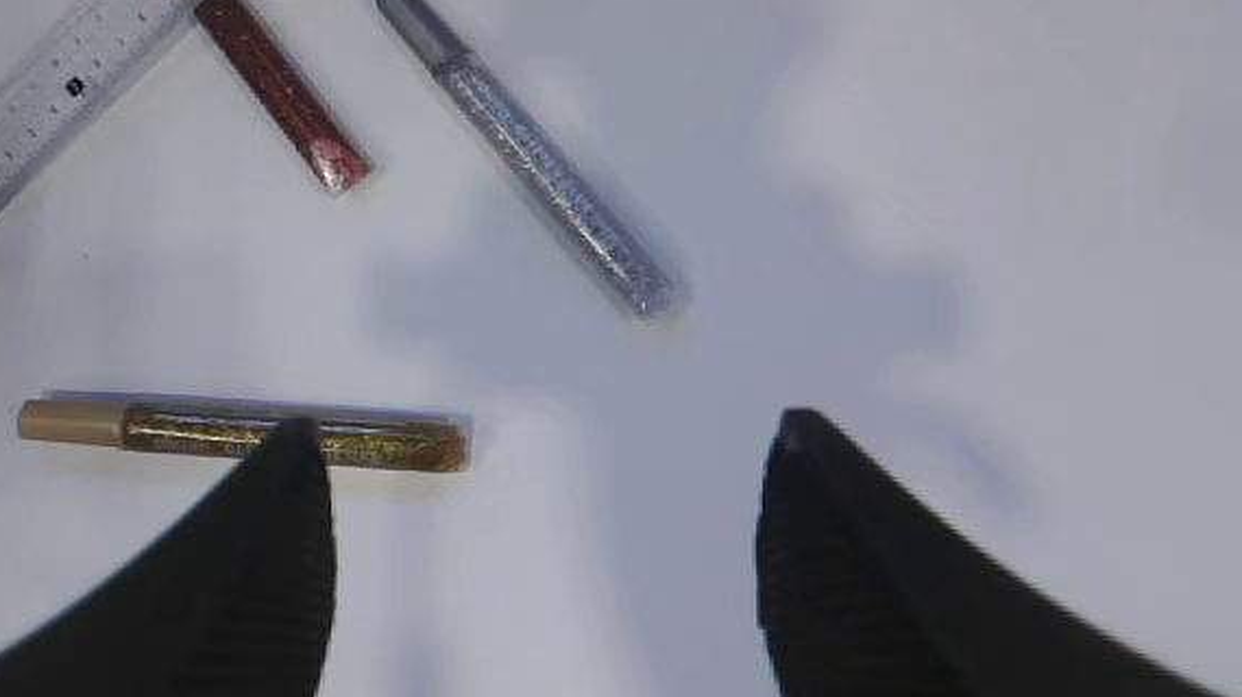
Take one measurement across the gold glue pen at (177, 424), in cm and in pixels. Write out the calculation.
Actual size ~ 13.0 cm
Opposite edges: (20, 413), (470, 447)
Size in the image = sqrt((470 - 20)**2 + (447 - 413)**2) = 451 px
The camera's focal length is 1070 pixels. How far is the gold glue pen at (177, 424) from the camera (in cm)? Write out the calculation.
Depth = focal length * actual size / size in the image = 1070 * 13.0 / 451 = 30.8 cm
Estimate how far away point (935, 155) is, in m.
0.310
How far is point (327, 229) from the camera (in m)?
0.324
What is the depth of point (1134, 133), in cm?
30.6
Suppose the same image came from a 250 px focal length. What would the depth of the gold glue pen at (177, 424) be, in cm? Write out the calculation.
Depth = focal length * actual size / size in the image = 250 * 13.0 / 451 = 7.2 cm
